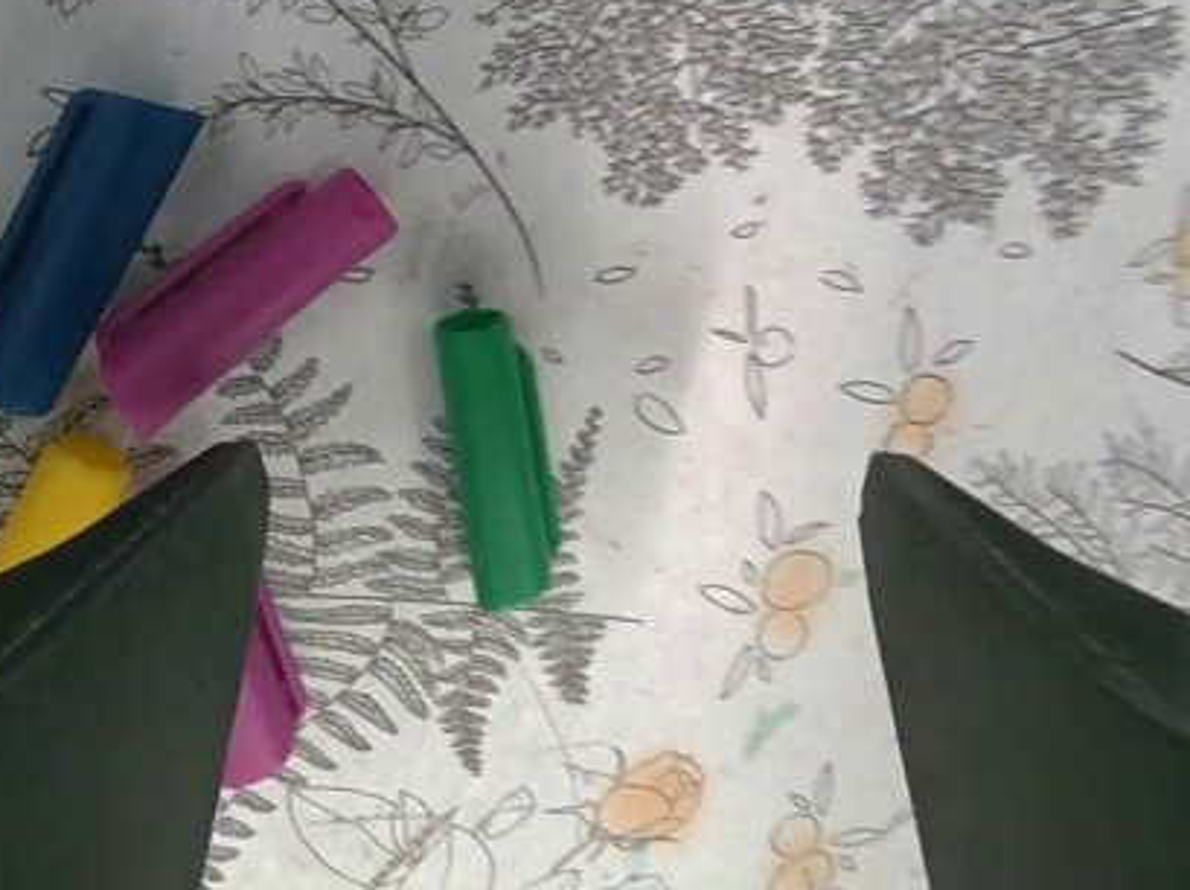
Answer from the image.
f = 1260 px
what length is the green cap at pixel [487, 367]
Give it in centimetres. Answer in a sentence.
Lengthwise, the green cap at pixel [487, 367] comes in at around 4 cm.
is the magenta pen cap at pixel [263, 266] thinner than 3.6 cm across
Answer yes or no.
yes
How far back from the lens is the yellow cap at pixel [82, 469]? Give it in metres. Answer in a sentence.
Looking through the camera, the yellow cap at pixel [82, 469] is about 0.15 m away.
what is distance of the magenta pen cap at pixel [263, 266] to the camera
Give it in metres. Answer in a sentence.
The z-distance from the camera to the magenta pen cap at pixel [263, 266] is 0.15 m.
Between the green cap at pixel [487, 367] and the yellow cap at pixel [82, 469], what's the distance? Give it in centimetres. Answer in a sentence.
Taking depth into account, the green cap at pixel [487, 367] and the yellow cap at pixel [82, 469] are 5 cm apart.
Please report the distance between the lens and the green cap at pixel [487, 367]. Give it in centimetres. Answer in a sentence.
The green cap at pixel [487, 367] has a depth from the camera of 17 cm.
